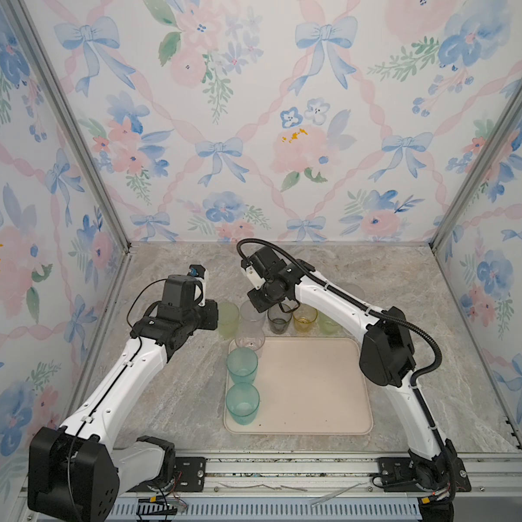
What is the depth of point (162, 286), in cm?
112.2
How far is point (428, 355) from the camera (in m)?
0.959
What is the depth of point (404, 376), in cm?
61.0
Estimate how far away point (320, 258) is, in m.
1.216
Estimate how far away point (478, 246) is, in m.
1.054
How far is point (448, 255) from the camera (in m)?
1.222
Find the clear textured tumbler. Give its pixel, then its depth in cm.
(252, 336), 95.6 cm
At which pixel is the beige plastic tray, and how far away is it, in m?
(318, 387), 0.890 m
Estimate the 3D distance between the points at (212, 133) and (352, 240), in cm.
66.0
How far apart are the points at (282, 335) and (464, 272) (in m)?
0.674
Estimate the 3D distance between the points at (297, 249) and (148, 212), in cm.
56.5
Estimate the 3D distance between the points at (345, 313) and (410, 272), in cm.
67.9
